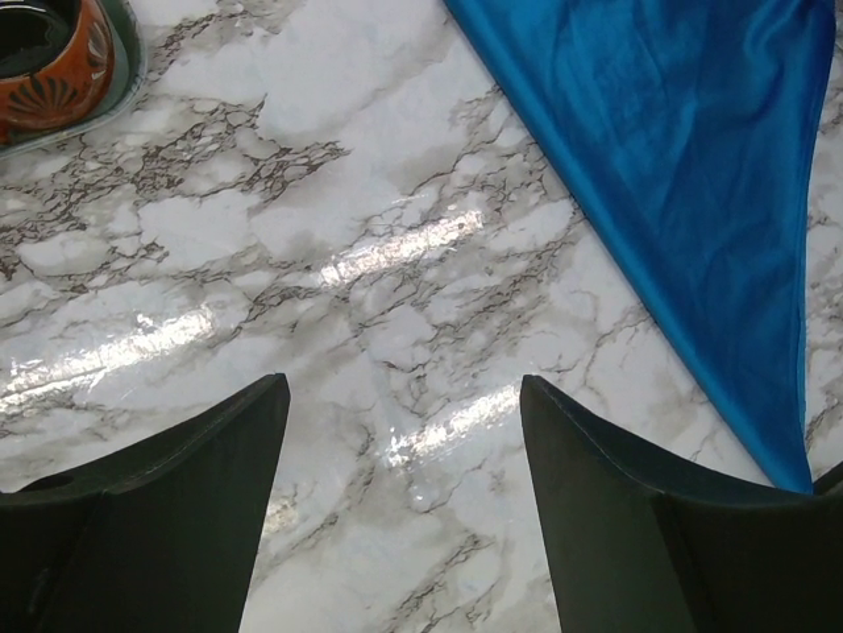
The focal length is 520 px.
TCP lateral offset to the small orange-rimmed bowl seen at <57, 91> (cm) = 15.8 left
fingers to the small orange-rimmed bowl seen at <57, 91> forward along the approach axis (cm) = 14.4
